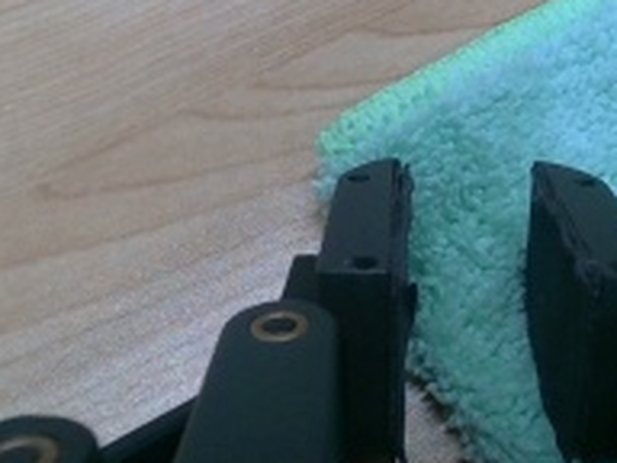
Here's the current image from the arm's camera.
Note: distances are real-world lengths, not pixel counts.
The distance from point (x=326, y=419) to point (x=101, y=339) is 6 cm.
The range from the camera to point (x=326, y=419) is 6 cm.
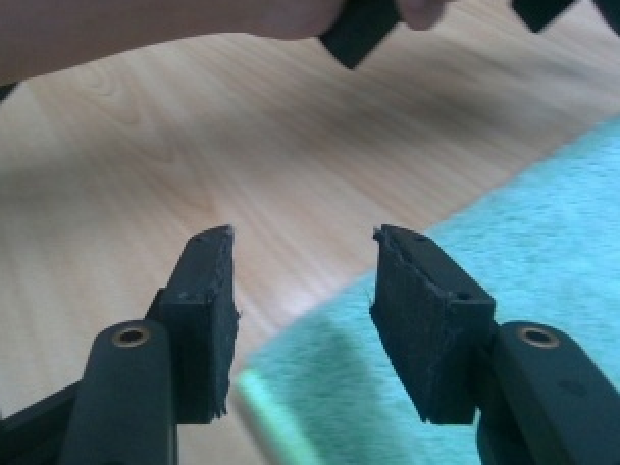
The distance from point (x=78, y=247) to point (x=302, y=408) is 11 cm.
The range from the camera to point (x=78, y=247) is 17 cm.
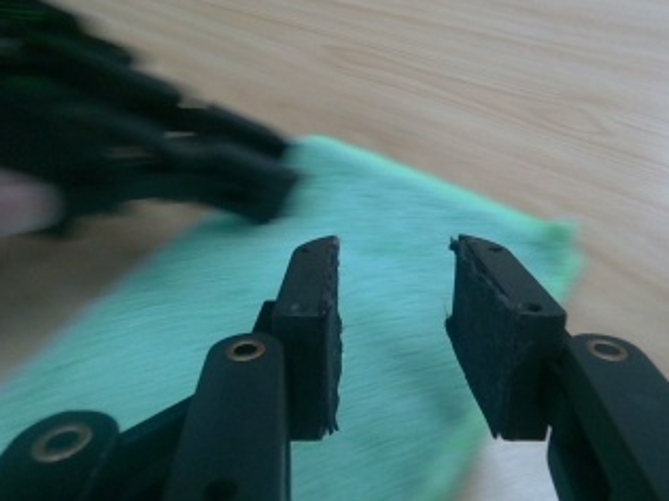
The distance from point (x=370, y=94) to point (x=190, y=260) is 12 cm.
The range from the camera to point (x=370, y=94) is 23 cm.
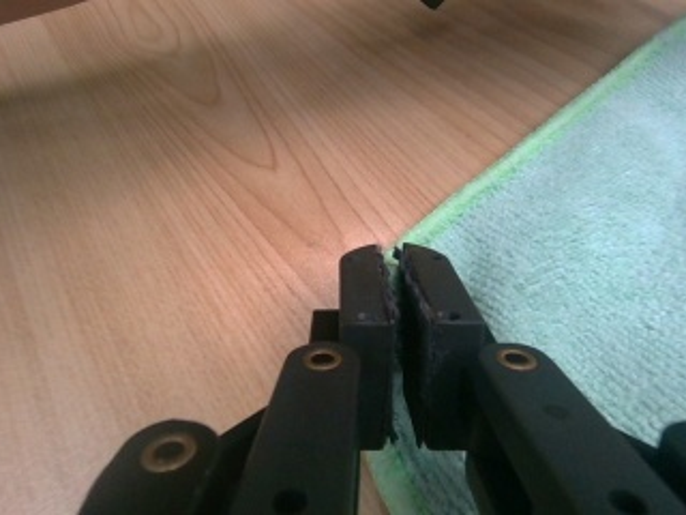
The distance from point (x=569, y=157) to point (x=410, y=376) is 9 cm.
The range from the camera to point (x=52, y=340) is 12 cm.
